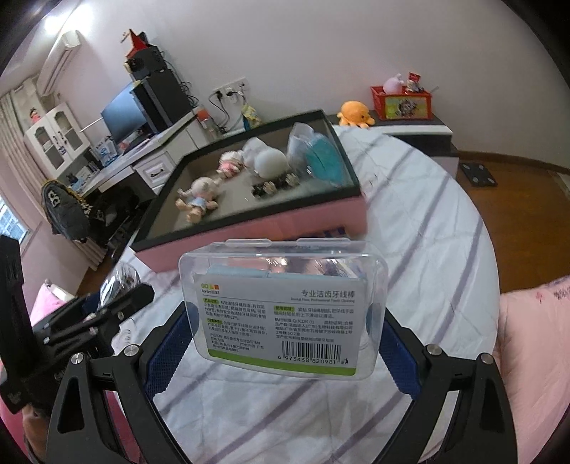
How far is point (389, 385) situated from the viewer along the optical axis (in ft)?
0.381

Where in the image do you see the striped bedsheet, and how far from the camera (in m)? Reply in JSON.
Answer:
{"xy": [428, 228], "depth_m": 0.182}

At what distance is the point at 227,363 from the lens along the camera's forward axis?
3.58 inches

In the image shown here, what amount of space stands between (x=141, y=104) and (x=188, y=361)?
4.560ft

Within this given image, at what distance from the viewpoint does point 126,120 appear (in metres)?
1.158

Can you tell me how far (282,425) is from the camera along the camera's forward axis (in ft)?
0.394

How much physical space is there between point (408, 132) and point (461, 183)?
1.928ft

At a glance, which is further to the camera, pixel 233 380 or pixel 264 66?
pixel 264 66

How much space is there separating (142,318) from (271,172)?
260 mm

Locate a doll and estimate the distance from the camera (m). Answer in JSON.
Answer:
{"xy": [198, 202], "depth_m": 0.293}

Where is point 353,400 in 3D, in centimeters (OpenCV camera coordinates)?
(5.0, 10.8, 11.9)

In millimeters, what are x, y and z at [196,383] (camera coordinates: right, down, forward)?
(-76, 125, 160)

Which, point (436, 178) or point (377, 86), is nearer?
point (436, 178)

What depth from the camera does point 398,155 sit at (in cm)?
26.4

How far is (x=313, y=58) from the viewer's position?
920mm

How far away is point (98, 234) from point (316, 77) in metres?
1.943

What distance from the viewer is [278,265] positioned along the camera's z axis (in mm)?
79

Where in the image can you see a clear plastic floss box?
(283, 307)

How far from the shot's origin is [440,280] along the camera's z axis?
14.9cm
